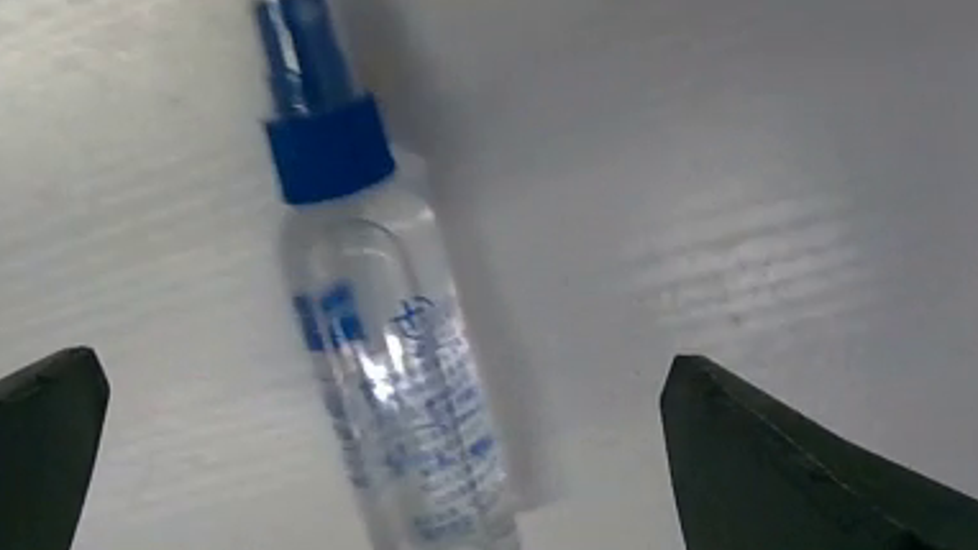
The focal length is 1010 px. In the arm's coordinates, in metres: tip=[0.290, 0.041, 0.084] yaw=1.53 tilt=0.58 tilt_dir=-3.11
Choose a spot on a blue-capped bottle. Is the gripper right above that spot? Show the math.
Blue-capped bottle: pixel (362, 249)
Where the gripper would land: (399, 278)
Error right in the picture ~ -0.007 m
Error up in the picture ~ 0.006 m
Picture right, in the arm's axes = (cos(yaw), sin(yaw)) = (cos(1.53), sin(1.53)) = (0.041, 0.999)
Picture up, in the arm's axes = (-sin(yaw), cos(yaw)) = (-0.999, 0.041)
Move = error right * picture right + error up * picture up = -0.007 * (0.041, 0.999) + 0.006 * (-0.999, 0.041) = (-0.006, -0.007) m
Goal = tip + move = (0.290, 0.041) + (-0.006, -0.007) = (0.284, 0.034) m
Length of the move = sqrt((-0.006)**2 + (-0.007)**2) = 0.009 m
Lined up (within 0.02 m)? 0.009 < 0.02, so yes
